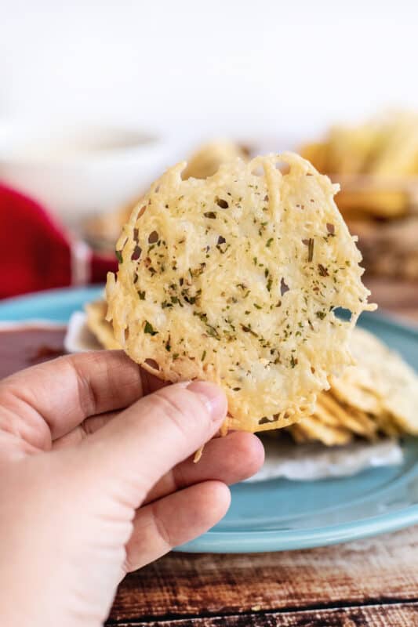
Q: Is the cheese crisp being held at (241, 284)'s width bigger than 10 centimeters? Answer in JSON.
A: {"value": false}
